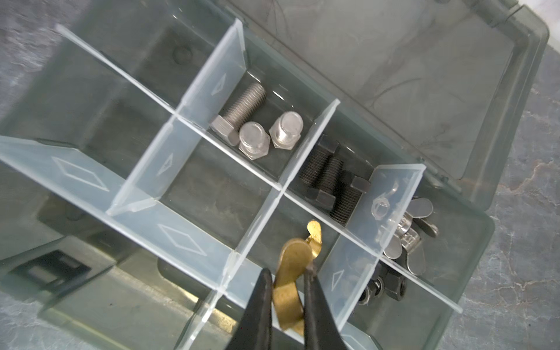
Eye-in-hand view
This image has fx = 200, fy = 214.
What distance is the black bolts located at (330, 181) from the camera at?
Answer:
about 159 mm
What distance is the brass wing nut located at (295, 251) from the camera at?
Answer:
about 92 mm
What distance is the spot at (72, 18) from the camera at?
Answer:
about 154 mm
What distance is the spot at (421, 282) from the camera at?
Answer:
about 137 mm
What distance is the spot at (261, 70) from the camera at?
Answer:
about 154 mm
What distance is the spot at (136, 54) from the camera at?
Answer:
about 158 mm
